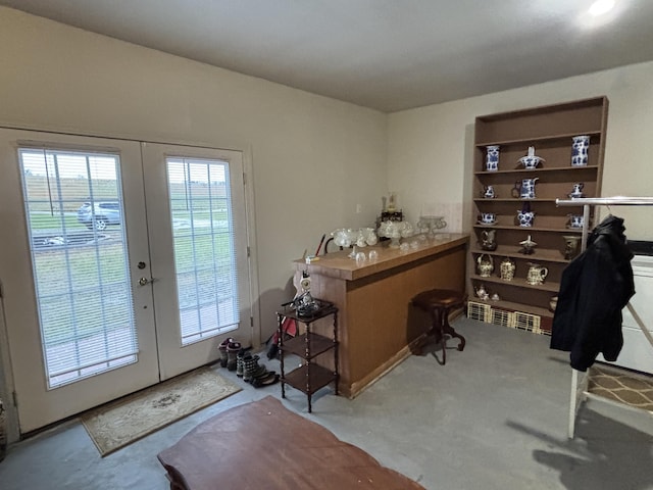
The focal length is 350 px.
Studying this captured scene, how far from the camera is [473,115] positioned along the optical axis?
420 cm

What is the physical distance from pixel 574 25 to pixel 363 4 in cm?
150

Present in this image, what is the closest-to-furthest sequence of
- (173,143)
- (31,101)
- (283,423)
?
(283,423) → (31,101) → (173,143)

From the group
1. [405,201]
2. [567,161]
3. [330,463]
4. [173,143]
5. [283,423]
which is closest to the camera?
[330,463]

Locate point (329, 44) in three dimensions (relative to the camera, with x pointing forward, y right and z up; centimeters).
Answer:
(265, 2, 151)

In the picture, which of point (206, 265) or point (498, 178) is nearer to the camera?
point (206, 265)

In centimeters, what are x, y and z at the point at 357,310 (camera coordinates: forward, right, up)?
(268, 24, -50)

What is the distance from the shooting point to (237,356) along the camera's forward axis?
306 cm

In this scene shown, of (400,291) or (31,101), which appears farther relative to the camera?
(400,291)

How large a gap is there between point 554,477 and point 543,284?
2.37 m

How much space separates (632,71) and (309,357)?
3.84 metres

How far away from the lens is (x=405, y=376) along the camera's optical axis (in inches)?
116

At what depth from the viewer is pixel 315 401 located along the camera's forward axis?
2.61 metres

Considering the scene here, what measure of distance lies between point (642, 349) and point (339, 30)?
3.44 meters

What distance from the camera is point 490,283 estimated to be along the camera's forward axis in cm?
432

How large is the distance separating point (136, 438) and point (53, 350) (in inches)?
31.9

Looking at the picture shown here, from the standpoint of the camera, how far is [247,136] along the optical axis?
10.8 feet

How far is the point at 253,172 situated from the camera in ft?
11.0

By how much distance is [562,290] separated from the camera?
1.93m

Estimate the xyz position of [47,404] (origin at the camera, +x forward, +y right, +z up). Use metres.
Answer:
(2.35, -1.87, -1.07)

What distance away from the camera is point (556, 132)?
12.2 ft

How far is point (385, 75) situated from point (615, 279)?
2.56m

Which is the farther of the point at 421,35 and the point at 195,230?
the point at 195,230
